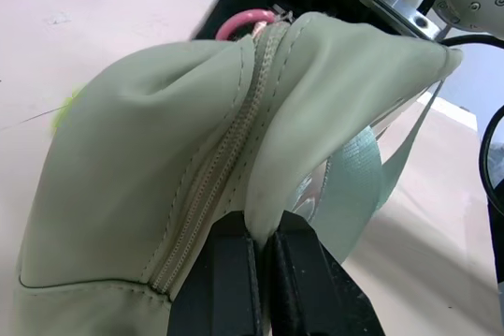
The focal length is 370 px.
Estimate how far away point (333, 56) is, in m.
0.09
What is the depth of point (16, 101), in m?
0.29
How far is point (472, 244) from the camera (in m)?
0.35
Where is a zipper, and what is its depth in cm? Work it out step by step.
Location: (208, 185)
Edges: (162, 293), (279, 22)
Apparent span = sqrt((279 - 162)^2 + (293 - 22)^2) = 295 px
Real span ≈ 8.3 cm
Depth = focal length * real span / apparent span = 370 * 8.3 / 295 = 10.4 cm
